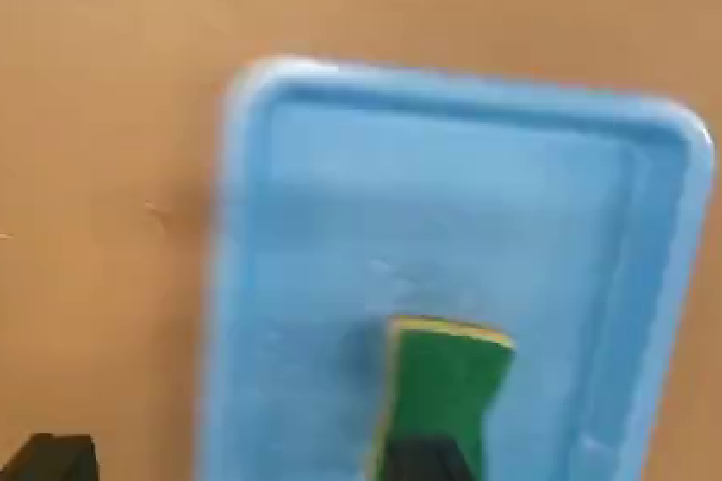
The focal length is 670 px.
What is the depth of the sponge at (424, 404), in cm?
38.1
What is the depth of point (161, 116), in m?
0.377
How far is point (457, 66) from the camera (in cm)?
36.9
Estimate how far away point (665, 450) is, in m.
0.422
